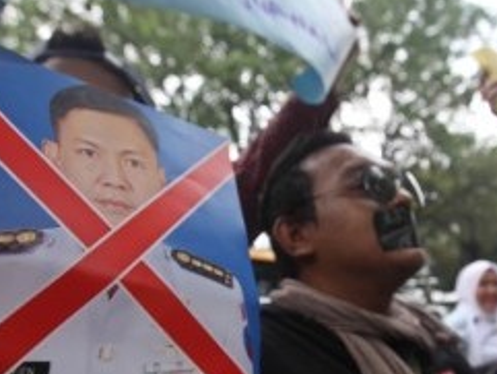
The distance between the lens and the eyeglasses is 117.5 cm.
